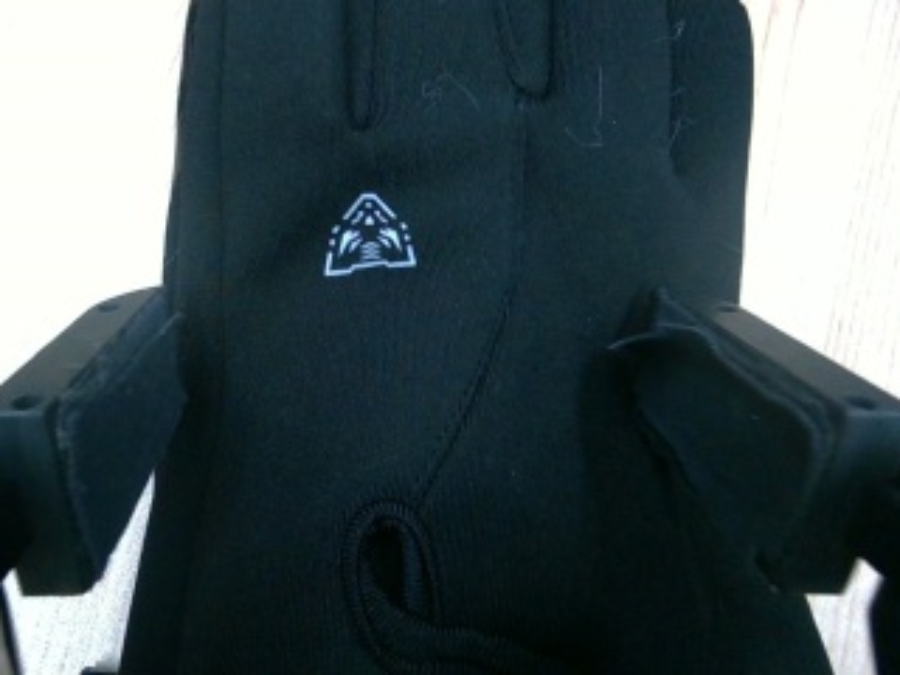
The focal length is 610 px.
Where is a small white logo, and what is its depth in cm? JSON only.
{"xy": [372, 237], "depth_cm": 10.0}
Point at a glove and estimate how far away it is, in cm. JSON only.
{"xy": [462, 161], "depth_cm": 10.4}
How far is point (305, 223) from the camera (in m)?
0.101
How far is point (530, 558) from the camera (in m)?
0.088
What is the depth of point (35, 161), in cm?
12.2
